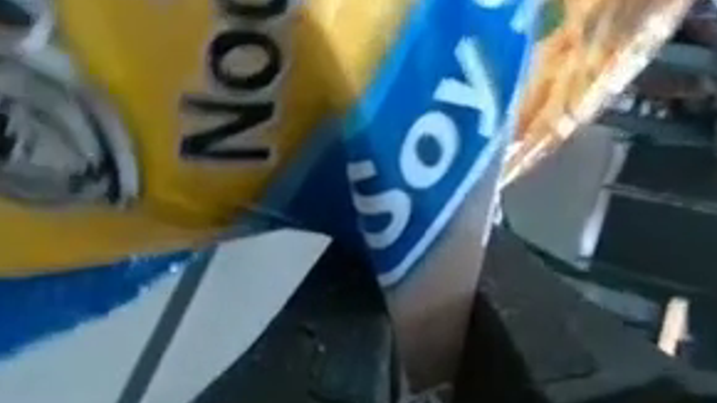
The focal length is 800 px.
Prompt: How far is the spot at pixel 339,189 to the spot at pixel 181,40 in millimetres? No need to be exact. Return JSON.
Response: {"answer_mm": 21}

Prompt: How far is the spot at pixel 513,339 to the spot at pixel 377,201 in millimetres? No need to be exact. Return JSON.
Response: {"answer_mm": 18}

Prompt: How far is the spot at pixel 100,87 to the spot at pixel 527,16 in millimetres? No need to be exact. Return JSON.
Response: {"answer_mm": 40}

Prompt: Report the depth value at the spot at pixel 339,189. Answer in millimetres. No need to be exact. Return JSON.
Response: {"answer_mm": 78}

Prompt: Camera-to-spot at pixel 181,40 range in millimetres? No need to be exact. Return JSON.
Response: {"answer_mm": 68}

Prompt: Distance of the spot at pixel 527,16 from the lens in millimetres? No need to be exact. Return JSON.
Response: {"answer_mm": 75}

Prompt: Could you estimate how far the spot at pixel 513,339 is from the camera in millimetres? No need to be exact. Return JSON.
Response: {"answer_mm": 72}

